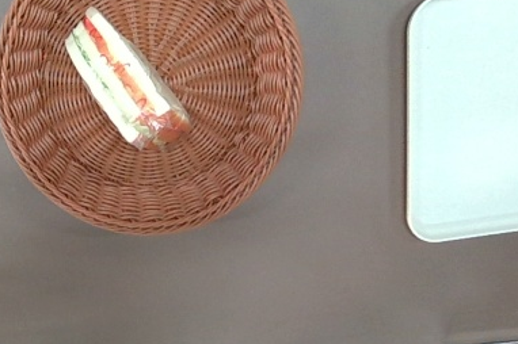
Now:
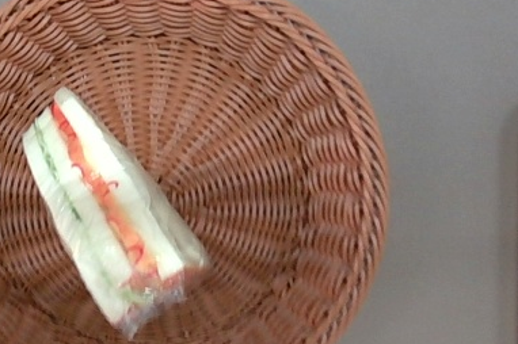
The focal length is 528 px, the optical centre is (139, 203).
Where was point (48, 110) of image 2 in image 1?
[81, 23]
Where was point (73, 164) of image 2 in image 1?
[101, 55]
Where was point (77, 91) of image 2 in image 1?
[100, 9]
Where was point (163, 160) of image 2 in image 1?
[158, 54]
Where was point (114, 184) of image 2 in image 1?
[127, 65]
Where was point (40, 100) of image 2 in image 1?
[74, 17]
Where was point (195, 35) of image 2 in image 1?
out of view
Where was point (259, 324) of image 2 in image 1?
[225, 166]
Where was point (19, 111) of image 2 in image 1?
[61, 25]
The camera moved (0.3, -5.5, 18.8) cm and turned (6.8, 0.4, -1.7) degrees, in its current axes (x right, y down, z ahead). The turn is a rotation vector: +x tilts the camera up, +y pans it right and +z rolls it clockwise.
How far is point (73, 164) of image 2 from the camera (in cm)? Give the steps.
Same point in image 1: (101, 55)
Lens distortion: small
Without the rotation = (101, 55) rotated by (-6.8, -0.4, 1.7) degrees = (102, 120)
Disparity in y = 120 - 164 = -44 px
Pixels from centre = 120 - 203 = -83 px
Depth = (focal length * move down - pixels from centre * move ahead) / disparity = (528 * (-5.5) - (-83) * 18.8) / (-44) = (-2904 - (-1560.4)) / (-44) = -1343.6 / (-44) = 30.5 cm
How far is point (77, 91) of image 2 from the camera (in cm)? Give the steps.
Same point in image 1: (100, 9)
Lens distortion: small
Without the rotation = (100, 9) rotated by (-6.8, -0.4, 1.7) degrees = (102, 76)
Disparity in x = 102 - 77 = 25 px
Pixels from centre = 102 - 139 = -37 px
Depth = (focal length * move right - pixels from centre * move ahead) / disparity = (528 * 0.3 - (-37) * 18.8) / 25 = (158.4 - (-695.6)) / 25 = 854 / 25 = 34.2 cm
